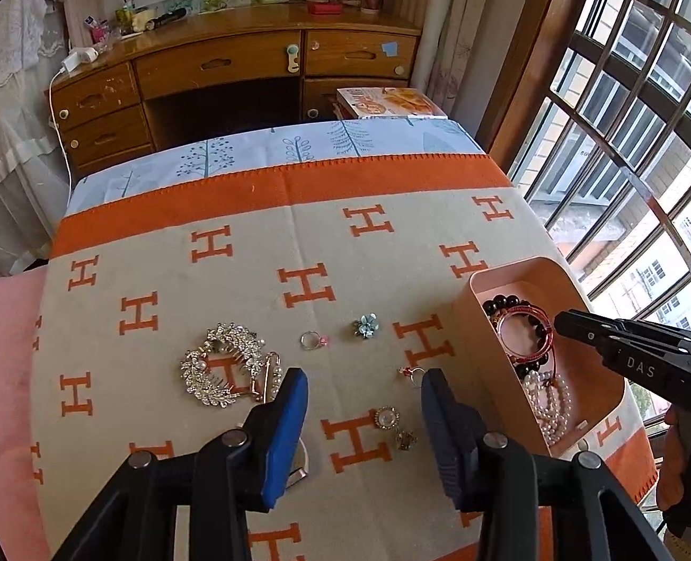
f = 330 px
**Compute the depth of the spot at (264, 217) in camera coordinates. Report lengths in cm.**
About 34.9 centimetres

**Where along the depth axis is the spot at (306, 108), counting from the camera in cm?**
About 91.3 centimetres

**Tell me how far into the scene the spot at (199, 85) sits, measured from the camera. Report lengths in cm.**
About 75.8 centimetres

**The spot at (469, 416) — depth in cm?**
About 8.5 centimetres

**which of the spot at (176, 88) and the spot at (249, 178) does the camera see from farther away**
The spot at (176, 88)

